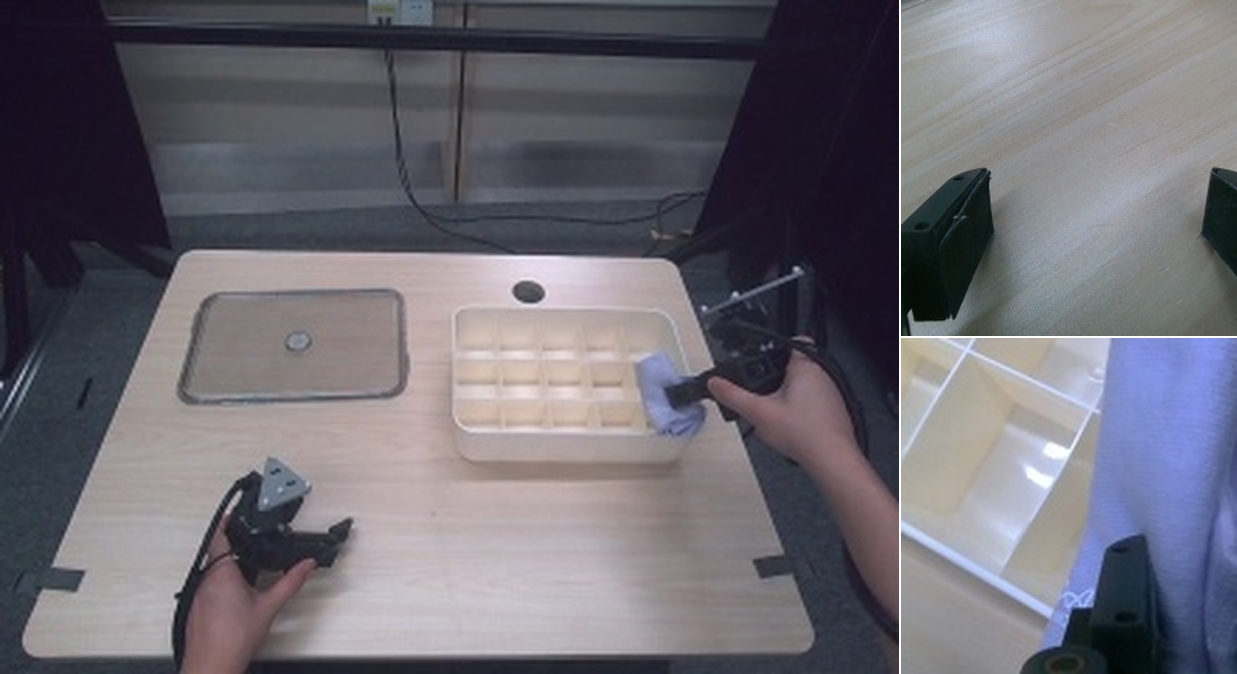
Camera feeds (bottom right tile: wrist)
[request] Report the depth value at the surface at (1075, 477). Reply in plain English.
[reply] Seen from the camera, the surface at (1075, 477) lies at a depth of 0.205 metres.
[request] Report the depth value at the cream divided tray located at (941, 438). Reply in plain English.
[reply] Seen from the camera, the cream divided tray located at (941, 438) lies at a depth of 0.226 metres.
[request] Report the depth value at the folded lilac sock located at (1193, 484). Reply in plain English.
[reply] Seen from the camera, the folded lilac sock located at (1193, 484) lies at a depth of 0.088 metres.
[request] Report the depth value at the surface at (1018, 611). Reply in plain English.
[reply] Seen from the camera, the surface at (1018, 611) lies at a depth of 0.237 metres.
